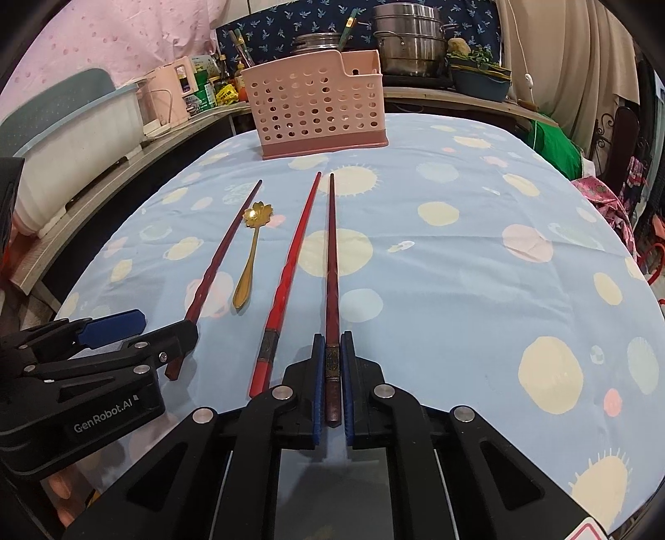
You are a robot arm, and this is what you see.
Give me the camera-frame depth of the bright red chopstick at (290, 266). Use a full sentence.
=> From the lens, the bright red chopstick at (290, 266) is about 0.172 meters away.
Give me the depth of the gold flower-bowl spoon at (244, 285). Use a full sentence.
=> From the lens, the gold flower-bowl spoon at (244, 285) is about 0.164 meters away.
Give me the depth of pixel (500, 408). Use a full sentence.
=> From the lens, pixel (500, 408) is about 0.092 meters away.
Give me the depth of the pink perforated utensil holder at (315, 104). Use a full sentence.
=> From the lens, the pink perforated utensil holder at (315, 104) is about 0.279 meters away.
